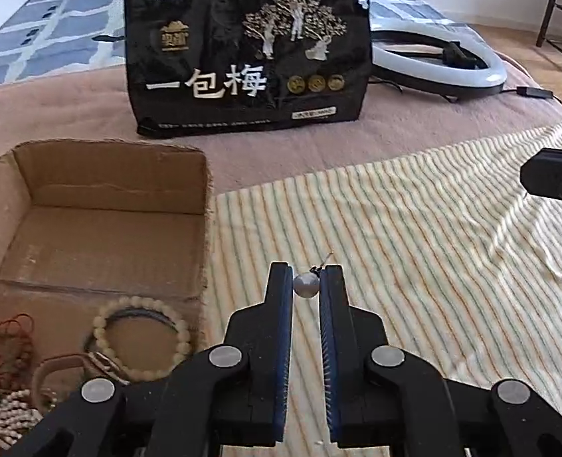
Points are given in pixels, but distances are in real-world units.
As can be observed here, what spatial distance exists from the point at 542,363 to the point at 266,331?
238 mm

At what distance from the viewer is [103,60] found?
0.509 meters

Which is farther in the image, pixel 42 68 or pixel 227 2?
pixel 42 68

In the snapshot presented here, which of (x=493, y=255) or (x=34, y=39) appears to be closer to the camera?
(x=493, y=255)

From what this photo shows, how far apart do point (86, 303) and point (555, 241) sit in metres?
0.374

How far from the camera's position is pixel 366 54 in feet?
1.203

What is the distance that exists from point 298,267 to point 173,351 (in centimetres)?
10.4

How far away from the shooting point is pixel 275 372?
0.082 m

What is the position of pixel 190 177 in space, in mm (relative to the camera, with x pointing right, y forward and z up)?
(-63, 282, 35)

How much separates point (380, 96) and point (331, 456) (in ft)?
1.288

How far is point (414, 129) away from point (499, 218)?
14.5 cm

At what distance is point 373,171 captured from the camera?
13.85 inches

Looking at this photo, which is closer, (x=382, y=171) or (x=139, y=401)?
(x=139, y=401)

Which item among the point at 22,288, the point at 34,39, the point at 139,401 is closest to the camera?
the point at 139,401

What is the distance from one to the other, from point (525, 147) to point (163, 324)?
40.6 centimetres

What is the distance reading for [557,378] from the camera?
22.2cm

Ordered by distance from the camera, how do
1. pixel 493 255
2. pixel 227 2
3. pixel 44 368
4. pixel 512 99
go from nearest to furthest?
pixel 44 368 < pixel 493 255 < pixel 227 2 < pixel 512 99

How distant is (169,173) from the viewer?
0.923 ft

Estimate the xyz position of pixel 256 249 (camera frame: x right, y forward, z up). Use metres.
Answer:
(-0.018, 0.292, -0.015)

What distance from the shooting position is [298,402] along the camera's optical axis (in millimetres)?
219

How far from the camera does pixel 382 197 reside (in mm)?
333

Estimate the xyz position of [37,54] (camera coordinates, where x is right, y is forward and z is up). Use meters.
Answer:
(-0.405, 0.540, 0.267)

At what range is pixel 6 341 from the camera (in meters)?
0.216
